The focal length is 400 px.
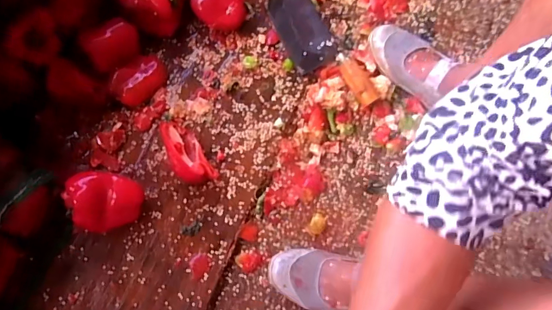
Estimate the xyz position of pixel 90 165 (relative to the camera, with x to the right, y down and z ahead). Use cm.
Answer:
(-30.2, 1.6, 60.8)

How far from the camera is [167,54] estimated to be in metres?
0.704

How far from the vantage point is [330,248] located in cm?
65.3

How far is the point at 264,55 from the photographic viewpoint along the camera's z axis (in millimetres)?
719

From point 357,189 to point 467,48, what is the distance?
336mm

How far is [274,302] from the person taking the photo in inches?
24.27

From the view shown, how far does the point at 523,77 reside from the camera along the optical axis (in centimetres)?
26.3

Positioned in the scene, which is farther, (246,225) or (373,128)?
(373,128)

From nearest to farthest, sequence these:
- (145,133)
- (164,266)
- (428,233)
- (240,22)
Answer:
(428,233)
(164,266)
(145,133)
(240,22)

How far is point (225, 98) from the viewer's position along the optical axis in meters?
0.687

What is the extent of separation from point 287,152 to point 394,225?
40.3 cm

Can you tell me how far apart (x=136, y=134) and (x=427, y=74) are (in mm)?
483

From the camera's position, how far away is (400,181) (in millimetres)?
300

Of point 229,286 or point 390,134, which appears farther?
point 390,134

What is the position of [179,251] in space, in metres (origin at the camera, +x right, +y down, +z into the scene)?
(-0.151, 0.151, 0.598)

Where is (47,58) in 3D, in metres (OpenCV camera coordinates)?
(-0.357, -0.152, 0.584)

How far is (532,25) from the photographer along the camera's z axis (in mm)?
533

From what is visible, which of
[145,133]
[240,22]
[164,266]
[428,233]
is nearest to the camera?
[428,233]

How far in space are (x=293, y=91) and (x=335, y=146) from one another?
0.388ft

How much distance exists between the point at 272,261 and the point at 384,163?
0.256m

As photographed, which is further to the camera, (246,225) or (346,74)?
(346,74)

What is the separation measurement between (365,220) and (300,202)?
0.107 meters

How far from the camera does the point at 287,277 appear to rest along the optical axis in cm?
59.2
